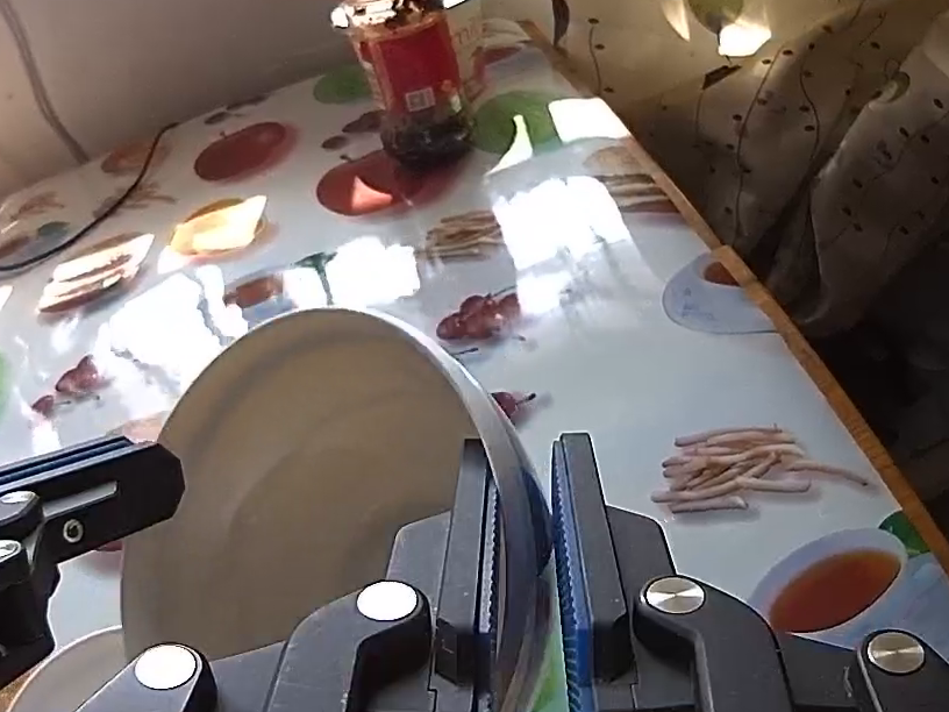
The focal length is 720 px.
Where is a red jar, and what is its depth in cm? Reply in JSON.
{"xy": [389, 13], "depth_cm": 40.1}
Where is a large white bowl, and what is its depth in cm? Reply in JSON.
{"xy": [325, 433], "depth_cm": 15.6}
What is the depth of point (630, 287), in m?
0.35
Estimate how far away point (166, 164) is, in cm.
56.7
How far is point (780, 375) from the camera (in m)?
0.29
